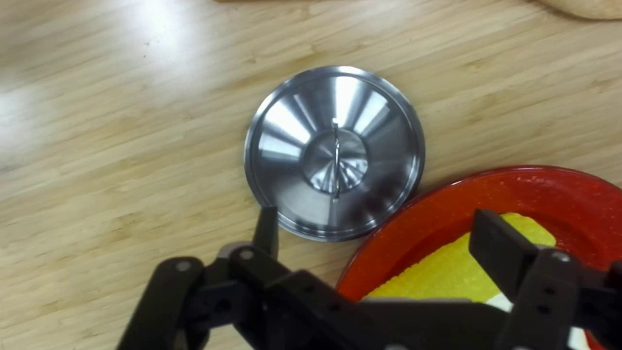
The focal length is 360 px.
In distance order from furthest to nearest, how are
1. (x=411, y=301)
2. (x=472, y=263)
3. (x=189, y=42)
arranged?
(x=472, y=263), (x=189, y=42), (x=411, y=301)

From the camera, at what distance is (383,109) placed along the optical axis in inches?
9.36

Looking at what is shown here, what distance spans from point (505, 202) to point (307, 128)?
0.497ft

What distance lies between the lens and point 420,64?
23.5 cm

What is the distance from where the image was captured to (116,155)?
9.59 inches

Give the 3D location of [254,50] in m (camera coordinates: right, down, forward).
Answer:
(-0.036, -0.080, 0.226)

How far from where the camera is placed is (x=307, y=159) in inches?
9.71

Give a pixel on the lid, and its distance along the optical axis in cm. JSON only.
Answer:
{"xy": [335, 214], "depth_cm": 26.2}

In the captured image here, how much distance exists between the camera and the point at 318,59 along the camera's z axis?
23.0cm

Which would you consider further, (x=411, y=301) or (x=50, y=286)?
(x=50, y=286)

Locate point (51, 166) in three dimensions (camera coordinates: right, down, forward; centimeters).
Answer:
(-17.7, -0.8, 24.3)

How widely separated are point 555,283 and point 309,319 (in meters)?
0.066

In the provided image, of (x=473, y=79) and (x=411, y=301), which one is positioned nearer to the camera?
(x=411, y=301)

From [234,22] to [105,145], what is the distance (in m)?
0.120

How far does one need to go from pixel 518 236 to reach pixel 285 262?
0.186 metres

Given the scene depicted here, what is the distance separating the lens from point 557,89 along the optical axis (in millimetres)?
245

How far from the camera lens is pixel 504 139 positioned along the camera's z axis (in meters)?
0.256

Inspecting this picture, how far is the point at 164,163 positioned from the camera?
24.8 centimetres
